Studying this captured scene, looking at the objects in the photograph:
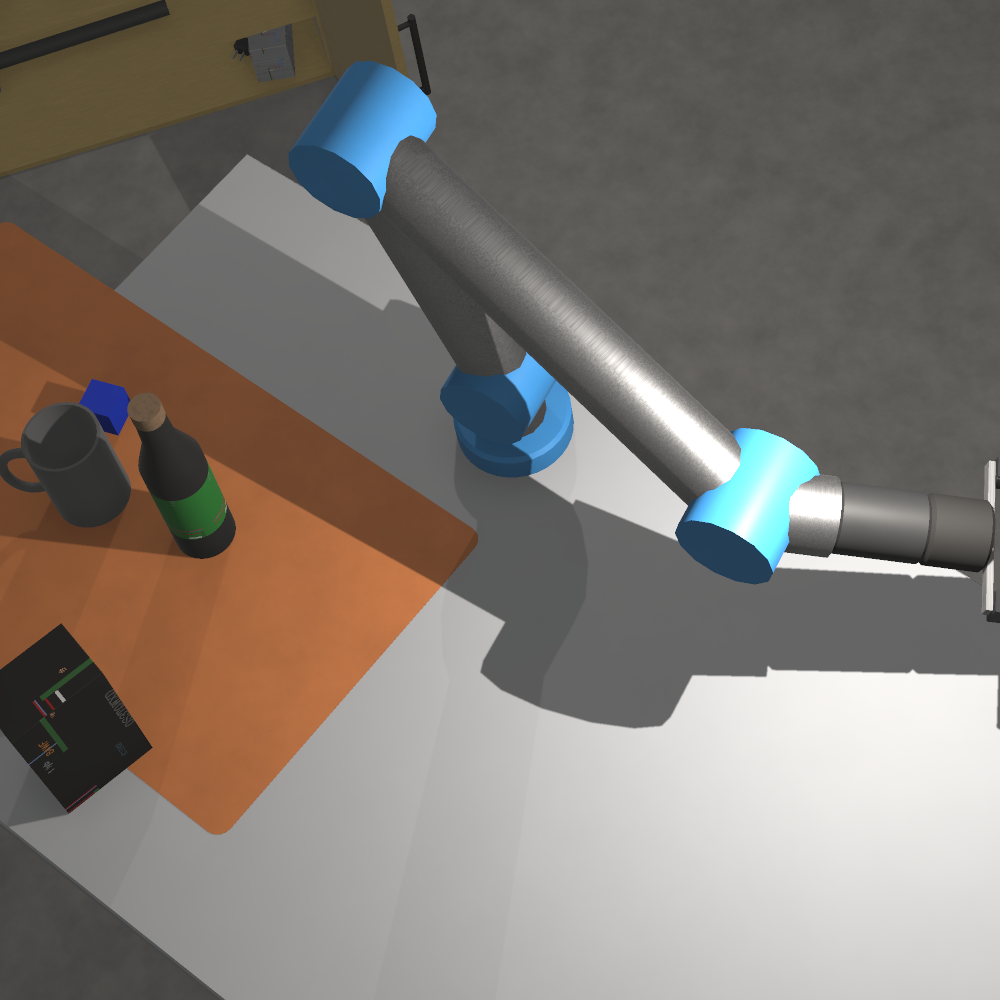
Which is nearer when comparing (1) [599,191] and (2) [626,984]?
(2) [626,984]

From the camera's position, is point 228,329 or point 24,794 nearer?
point 24,794

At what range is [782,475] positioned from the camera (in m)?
1.689

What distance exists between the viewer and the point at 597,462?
6.627ft

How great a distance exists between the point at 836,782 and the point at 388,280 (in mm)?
703

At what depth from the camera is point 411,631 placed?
6.409ft

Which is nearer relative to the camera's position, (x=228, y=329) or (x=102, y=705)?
(x=102, y=705)

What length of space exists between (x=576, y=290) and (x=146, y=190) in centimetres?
173.0

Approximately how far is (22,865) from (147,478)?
104.8 centimetres

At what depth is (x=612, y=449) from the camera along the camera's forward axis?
2.025 meters

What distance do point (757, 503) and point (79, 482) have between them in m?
0.675

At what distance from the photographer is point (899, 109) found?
3.209 m

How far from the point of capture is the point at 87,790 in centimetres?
189.5

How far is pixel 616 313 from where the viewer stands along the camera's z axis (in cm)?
308.4

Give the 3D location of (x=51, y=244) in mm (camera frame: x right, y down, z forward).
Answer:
(-701, -399, 3266)

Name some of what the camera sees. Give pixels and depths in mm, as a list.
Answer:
- cube [107, 405]: 2072 mm
- bottle [181, 482]: 1895 mm

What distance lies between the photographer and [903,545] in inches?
66.99

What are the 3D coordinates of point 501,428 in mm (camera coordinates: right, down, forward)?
(1, -67, 1949)
